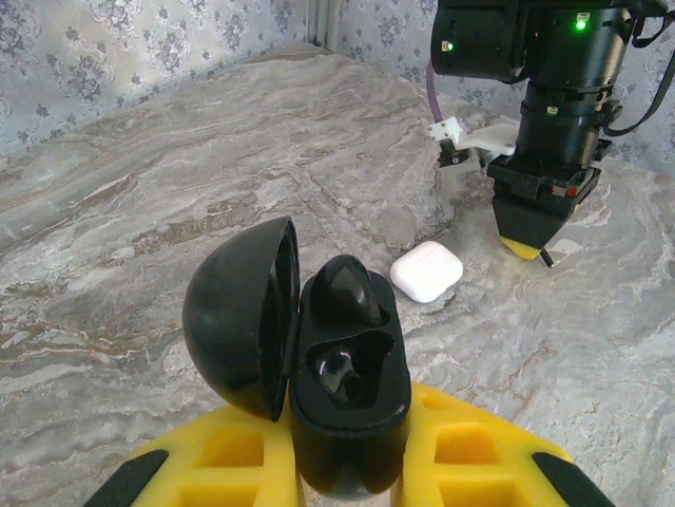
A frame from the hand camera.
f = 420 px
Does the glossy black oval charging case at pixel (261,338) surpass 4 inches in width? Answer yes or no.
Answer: no
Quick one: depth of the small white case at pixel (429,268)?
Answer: approx. 13.2 inches
